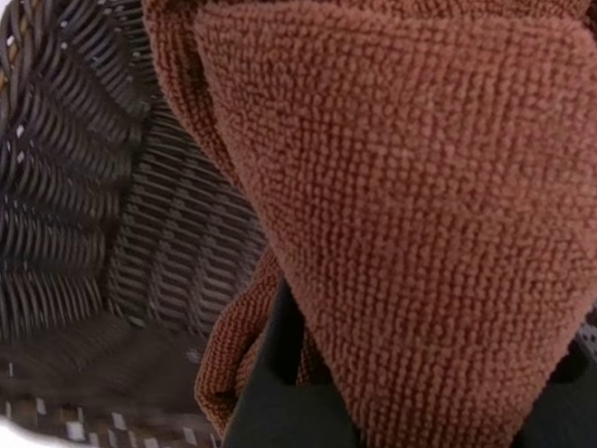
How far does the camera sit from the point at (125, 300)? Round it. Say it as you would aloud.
Twenty-nine centimetres
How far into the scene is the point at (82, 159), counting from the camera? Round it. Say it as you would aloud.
Twenty-six centimetres
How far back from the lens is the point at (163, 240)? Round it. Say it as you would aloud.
Twenty-nine centimetres
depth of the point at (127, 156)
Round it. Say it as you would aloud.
Twenty-nine centimetres
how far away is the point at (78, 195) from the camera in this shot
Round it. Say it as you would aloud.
Twenty-six centimetres
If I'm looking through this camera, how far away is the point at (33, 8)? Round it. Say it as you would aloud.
Twenty-one centimetres
